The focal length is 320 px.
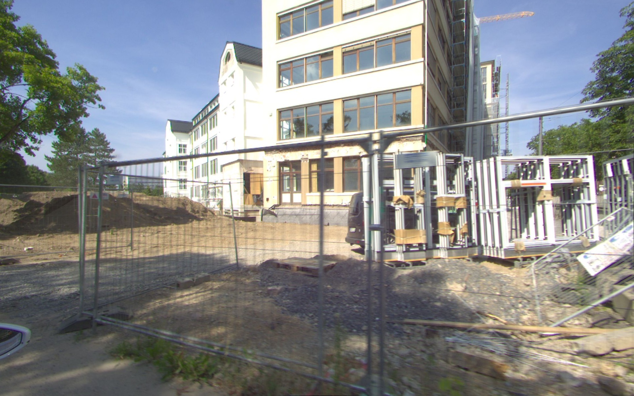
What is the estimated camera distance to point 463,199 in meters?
7.41

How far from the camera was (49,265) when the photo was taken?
8.27 m

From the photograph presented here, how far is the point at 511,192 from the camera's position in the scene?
8390mm

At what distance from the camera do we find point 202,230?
16.5 meters

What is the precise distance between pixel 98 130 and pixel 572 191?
83.8m

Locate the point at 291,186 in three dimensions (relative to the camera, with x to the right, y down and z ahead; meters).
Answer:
(-2.14, -1.40, 26.83)

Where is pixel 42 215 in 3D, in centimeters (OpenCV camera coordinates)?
(-1651, 68, 1943)

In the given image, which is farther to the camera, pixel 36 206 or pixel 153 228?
pixel 36 206

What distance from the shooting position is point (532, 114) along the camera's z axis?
191 centimetres

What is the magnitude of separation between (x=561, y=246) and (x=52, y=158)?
8655cm

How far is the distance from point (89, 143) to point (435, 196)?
80027 millimetres

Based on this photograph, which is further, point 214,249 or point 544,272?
point 214,249

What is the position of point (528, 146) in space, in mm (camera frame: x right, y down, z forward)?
(32430, -8601, 49906)

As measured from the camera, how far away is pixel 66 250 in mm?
9470

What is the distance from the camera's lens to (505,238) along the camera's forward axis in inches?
293

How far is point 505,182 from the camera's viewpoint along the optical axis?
756 cm

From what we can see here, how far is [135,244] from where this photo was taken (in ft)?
38.6

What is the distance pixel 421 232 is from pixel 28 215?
22878mm

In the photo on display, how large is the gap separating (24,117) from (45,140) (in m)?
1.50

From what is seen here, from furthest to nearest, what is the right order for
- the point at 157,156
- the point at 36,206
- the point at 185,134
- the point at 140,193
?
the point at 185,134 → the point at 140,193 → the point at 36,206 → the point at 157,156

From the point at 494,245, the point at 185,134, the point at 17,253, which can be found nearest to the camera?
the point at 494,245

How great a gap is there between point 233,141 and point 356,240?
112 feet

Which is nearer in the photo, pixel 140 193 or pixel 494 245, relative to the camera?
pixel 494 245
